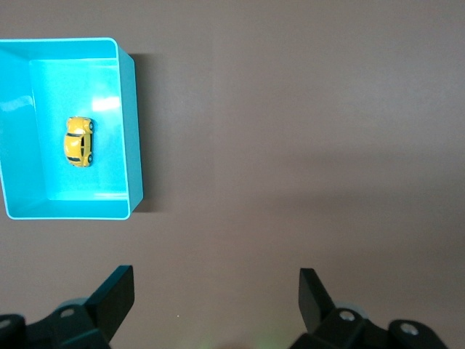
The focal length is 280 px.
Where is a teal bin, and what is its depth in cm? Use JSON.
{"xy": [55, 80], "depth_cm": 57.8}
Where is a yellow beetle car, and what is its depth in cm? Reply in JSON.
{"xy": [78, 138], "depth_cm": 56.7}
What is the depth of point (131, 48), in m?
0.564
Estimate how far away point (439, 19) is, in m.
0.541
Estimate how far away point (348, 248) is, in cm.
63.1
